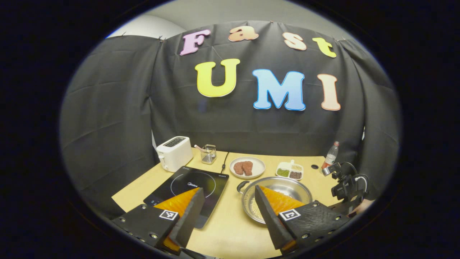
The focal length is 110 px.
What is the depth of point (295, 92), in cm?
63.4
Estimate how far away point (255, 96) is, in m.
0.716
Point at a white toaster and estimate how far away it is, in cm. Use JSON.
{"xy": [174, 149], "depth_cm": 58.8}
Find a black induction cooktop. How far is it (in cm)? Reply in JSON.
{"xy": [191, 178], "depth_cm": 49.5}
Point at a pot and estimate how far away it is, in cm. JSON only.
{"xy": [281, 184], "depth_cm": 43.7}
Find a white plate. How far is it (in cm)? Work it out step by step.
Position in the image: (257, 170)
Opposite edges: (229, 167), (265, 167)
Apparent size = 265 - 229 = 36 px
Actual size ≈ 21.1 cm
Depth = focal length * actual size / apparent size = 110 * 21.1 / 36 = 64.5 cm
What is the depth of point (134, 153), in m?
0.753
